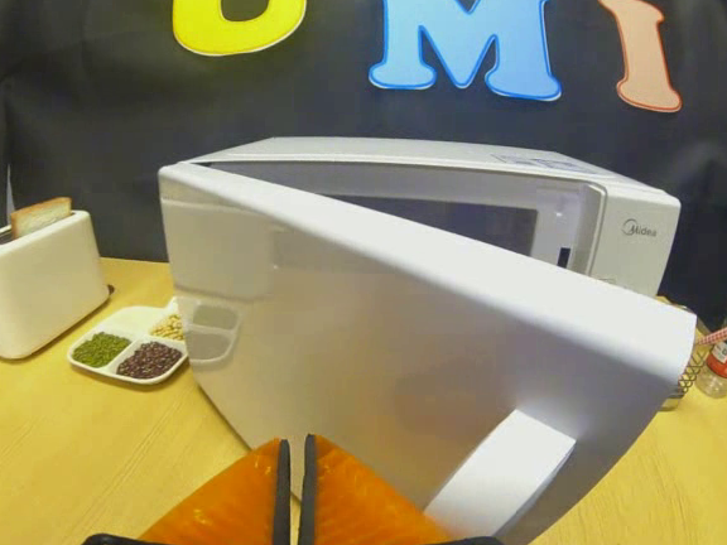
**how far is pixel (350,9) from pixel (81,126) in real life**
~23.5 in

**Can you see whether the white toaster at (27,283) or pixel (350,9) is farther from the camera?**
pixel (350,9)

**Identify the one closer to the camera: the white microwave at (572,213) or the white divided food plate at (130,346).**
the white microwave

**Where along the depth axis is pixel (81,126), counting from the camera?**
~26.0 in

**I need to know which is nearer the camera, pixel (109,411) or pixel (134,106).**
pixel (109,411)

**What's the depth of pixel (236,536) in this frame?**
~3.0 in

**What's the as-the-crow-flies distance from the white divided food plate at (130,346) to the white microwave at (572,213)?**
~18.6 in

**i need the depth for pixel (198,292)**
~10.6 in

